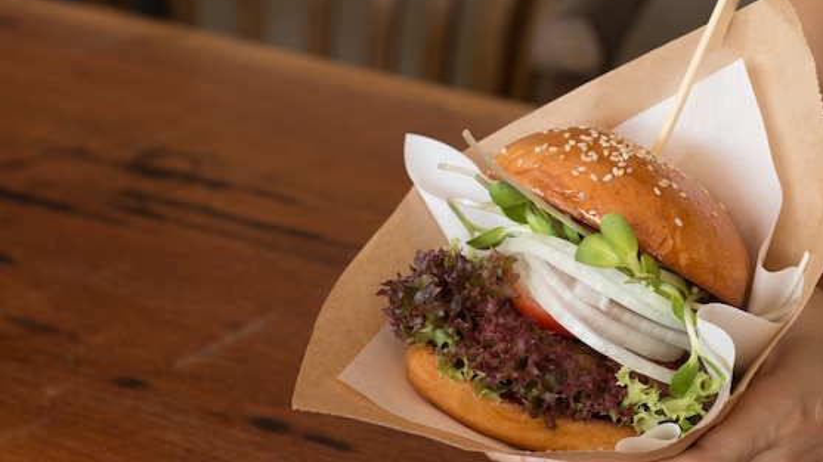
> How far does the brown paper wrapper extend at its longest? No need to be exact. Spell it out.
Twenty-six centimetres.
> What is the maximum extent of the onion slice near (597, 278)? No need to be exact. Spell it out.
Eight centimetres.
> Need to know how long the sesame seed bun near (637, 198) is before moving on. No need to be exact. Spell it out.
Eleven centimetres.
